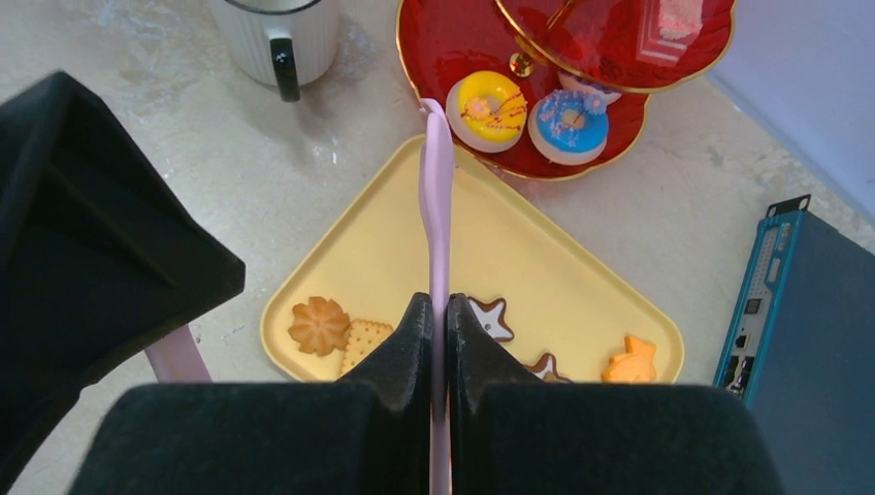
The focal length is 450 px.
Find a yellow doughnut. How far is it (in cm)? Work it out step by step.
Position in the image: (490, 102)
Endpoints: (457, 106), (525, 106)
Apparent span = 525 − 457 = 68 px
Actual span ≈ 5.8 cm
Depth = focal length × actual span ÷ apparent span = 450 × 5.8 ÷ 68 = 38.4 cm
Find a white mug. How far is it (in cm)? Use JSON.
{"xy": [278, 31], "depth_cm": 27.7}
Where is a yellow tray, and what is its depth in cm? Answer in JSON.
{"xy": [518, 262], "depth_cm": 37.9}
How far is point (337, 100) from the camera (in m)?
0.368
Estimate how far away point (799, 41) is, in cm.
42.5
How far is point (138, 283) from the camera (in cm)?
10.9
